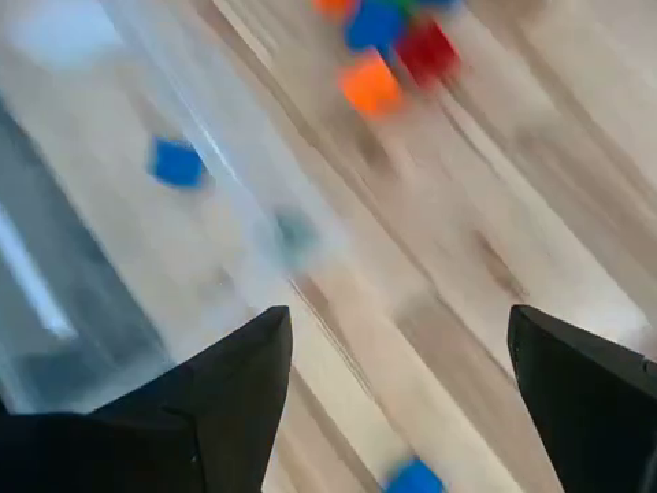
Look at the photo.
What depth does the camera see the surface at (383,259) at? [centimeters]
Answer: Around 32.1cm.
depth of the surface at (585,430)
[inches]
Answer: Around 2.8in.
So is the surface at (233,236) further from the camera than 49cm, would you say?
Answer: No.
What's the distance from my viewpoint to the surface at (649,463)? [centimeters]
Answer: Around 5.8cm.
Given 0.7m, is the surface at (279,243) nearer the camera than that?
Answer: Yes.
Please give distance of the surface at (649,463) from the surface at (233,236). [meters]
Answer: Around 0.338m.
